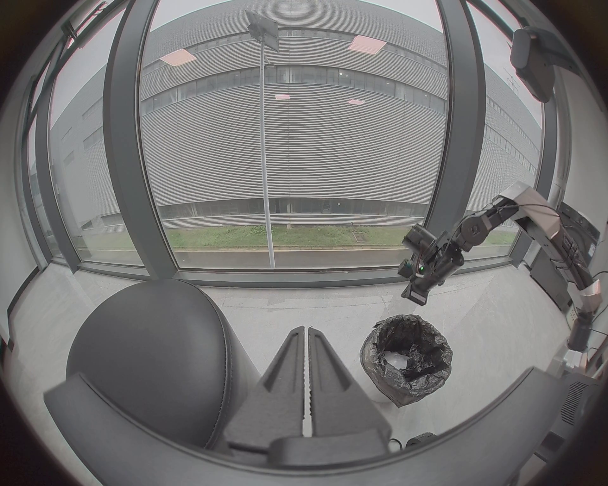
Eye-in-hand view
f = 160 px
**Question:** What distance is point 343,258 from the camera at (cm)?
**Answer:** 84.4

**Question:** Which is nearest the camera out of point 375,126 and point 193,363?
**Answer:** point 193,363

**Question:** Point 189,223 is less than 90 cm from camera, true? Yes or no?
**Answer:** yes

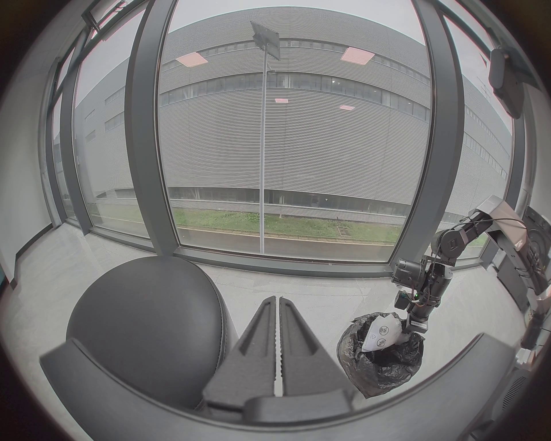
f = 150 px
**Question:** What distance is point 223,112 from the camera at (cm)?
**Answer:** 53.9

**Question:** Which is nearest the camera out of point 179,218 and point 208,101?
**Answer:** point 208,101

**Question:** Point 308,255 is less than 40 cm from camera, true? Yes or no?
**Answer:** no

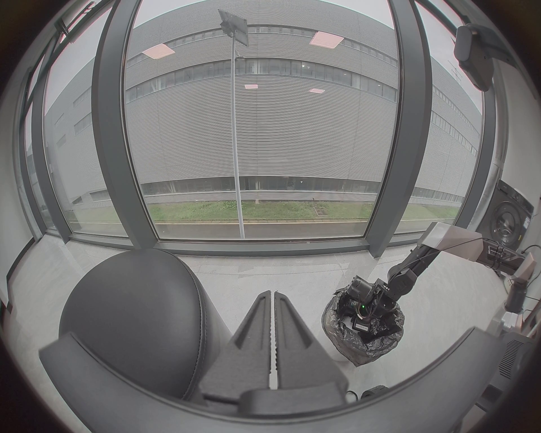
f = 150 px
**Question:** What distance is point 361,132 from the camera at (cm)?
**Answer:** 57.5

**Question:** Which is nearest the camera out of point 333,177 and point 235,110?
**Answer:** point 235,110

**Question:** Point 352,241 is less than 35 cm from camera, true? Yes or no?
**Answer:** no

